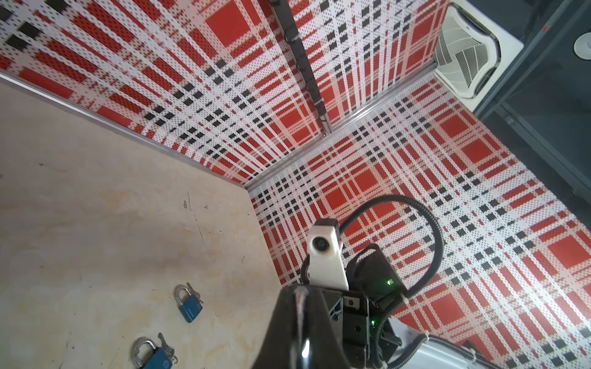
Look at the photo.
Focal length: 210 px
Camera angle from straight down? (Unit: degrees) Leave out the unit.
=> 79
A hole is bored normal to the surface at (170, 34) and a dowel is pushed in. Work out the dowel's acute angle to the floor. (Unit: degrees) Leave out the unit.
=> 1
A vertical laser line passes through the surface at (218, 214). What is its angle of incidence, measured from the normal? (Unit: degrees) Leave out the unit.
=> 0
